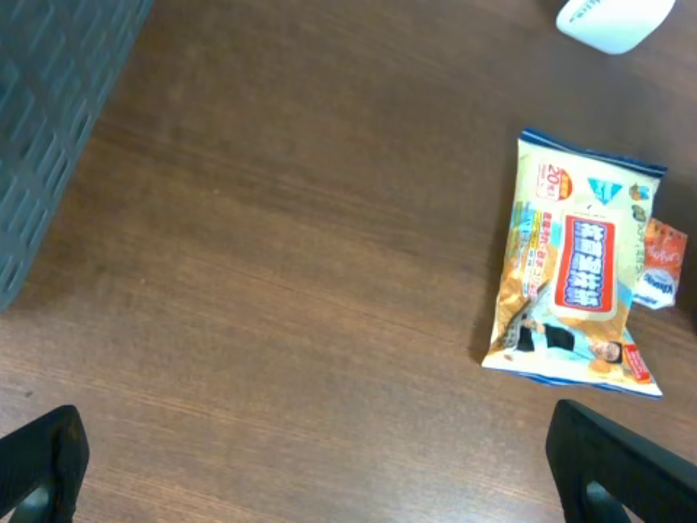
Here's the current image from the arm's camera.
Would a gripper entering from the left border of the photo reach the packet at column 562, row 343 sooner than one entering from the right border?
a: no
b: yes
Answer: a
If the packet at column 562, row 343 slid a bit leftward in the camera's view, would the room between it and the gripper become larger or smaller?
a: smaller
b: larger
Answer: a
